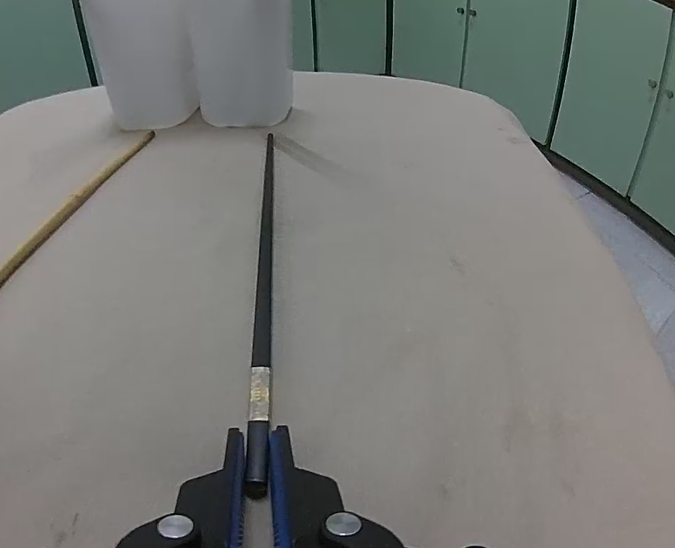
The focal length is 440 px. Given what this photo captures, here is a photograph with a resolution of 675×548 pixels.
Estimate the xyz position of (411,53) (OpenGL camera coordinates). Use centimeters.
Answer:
(39.0, 105.0, -189.3)

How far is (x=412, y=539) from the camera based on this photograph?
103mm

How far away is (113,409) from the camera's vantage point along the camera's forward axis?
0.417 feet

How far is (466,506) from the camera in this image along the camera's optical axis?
111 millimetres

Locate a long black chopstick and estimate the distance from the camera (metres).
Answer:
(265, 263), 0.184 metres

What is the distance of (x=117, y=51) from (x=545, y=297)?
313 mm

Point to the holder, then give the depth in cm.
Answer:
[196, 46], 26.8 cm

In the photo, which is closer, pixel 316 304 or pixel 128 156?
pixel 316 304

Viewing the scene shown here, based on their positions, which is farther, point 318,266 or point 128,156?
point 128,156

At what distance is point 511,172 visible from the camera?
0.894 ft

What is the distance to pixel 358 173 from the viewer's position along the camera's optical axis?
25.4cm

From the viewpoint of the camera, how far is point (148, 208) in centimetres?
22.3

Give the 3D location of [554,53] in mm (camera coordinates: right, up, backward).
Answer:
(805, 795, -1291)

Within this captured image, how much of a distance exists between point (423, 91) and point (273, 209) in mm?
257

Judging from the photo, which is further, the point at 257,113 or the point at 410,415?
the point at 257,113

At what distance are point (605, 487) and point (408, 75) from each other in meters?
2.15

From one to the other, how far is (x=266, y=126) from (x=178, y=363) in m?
0.22

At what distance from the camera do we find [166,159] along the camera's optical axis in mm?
270

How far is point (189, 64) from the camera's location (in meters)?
0.29
